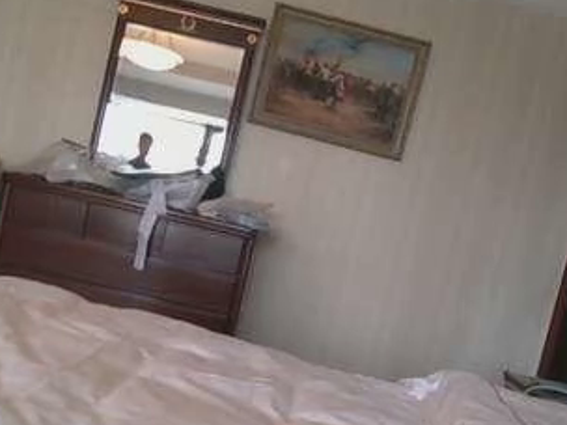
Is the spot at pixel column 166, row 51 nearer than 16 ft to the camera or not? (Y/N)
Y
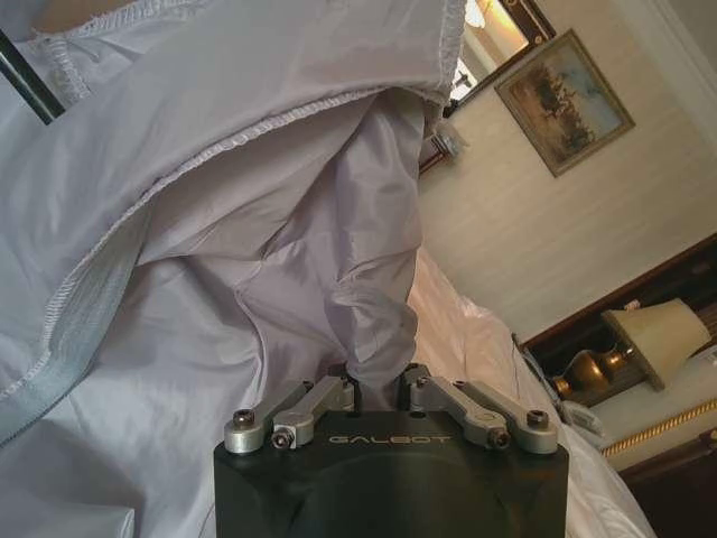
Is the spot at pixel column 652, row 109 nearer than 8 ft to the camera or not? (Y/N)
N
